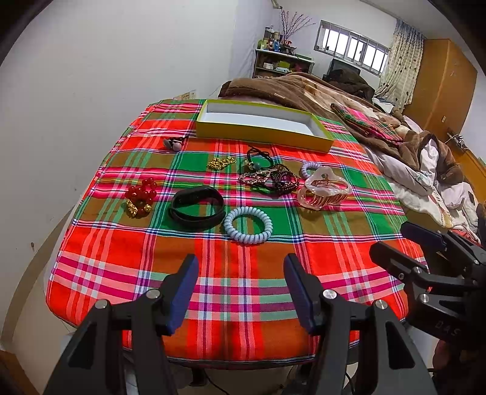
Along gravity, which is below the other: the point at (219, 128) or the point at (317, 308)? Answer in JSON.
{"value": "point at (219, 128)"}
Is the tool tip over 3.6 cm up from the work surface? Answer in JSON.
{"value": true}
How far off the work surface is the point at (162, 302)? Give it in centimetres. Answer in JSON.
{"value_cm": 9}
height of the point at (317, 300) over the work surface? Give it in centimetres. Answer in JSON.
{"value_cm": 10}
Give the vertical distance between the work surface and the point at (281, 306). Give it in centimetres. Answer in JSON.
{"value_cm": 0}
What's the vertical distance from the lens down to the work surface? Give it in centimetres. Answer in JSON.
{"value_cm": 17}
